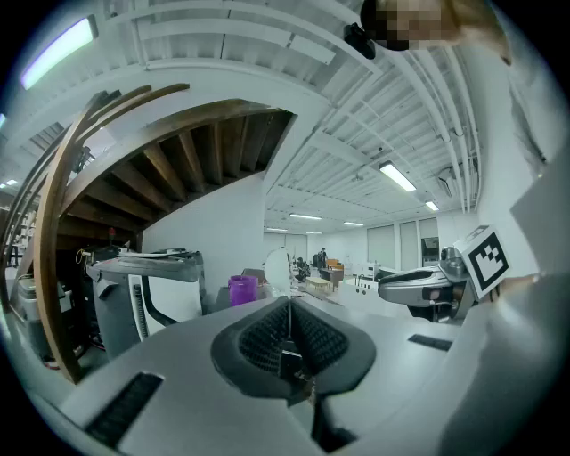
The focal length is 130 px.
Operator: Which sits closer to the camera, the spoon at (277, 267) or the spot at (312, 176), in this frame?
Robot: the spoon at (277, 267)
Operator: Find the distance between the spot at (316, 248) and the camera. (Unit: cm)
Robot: about 615.4 centimetres
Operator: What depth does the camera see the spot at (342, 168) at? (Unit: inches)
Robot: about 84.7 inches
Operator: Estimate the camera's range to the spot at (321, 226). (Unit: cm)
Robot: about 576.2 centimetres
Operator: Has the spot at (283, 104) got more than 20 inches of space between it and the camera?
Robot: yes
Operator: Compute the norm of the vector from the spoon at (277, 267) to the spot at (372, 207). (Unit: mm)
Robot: about 4583 millimetres
